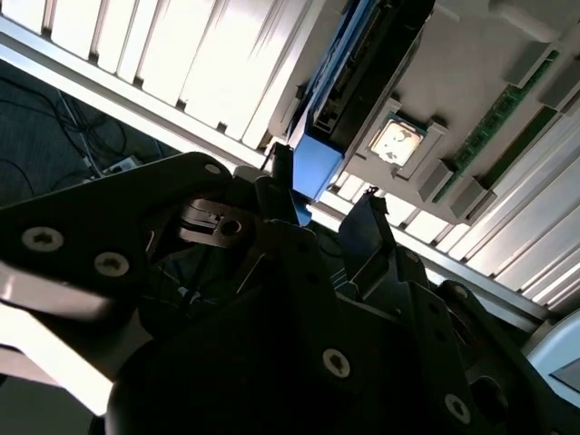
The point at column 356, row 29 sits 15.3 centimetres from the camera.
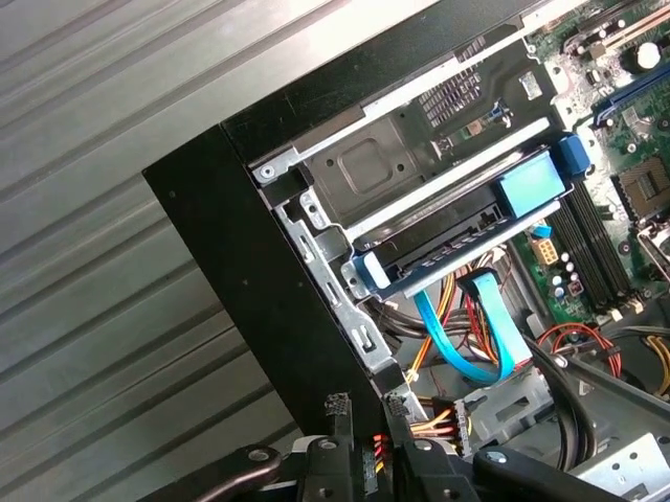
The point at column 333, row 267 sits 18.8 centimetres from the camera.
